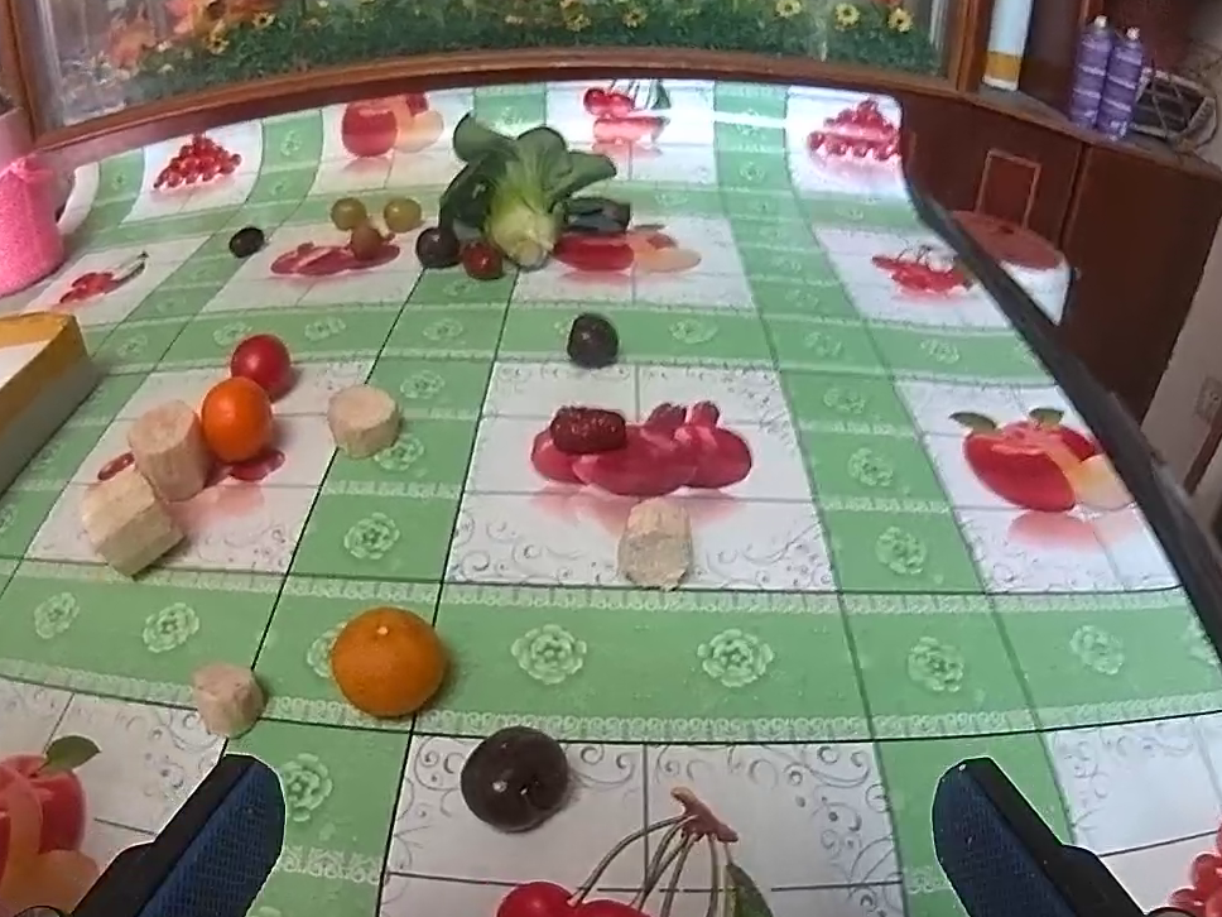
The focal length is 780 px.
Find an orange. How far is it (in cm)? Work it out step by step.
Position in the image: (389, 659)
Opposite edges: (359, 614), (415, 708)
Size in pixels = √((415 - 359)² + (708 - 614)²) = 109 px
Real size ≈ 3.1 cm
Depth = focal length × real size / size in pixels = 780 × 3.1 / 109 = 22.2 cm
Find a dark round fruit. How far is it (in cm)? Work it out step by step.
Position in the image: (515, 773)
Opposite edges: (480, 743), (551, 815)
Size in pixels = √((551 - 480)² + (815 - 743)²) = 101 px
Real size ≈ 2.6 cm
Depth = focal length × real size / size in pixels = 780 × 2.6 / 101 = 20.1 cm
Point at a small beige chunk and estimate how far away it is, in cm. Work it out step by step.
Position in the image: (655, 551)
Opposite edges: (655, 498), (655, 587)
Size in pixels = 587 - 498 = 89 px
Real size ≈ 2.9 cm
Depth = focal length × real size / size in pixels = 780 × 2.9 / 89 = 25.4 cm
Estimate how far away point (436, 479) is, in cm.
29.6
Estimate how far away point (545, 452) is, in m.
0.310
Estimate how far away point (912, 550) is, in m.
0.271
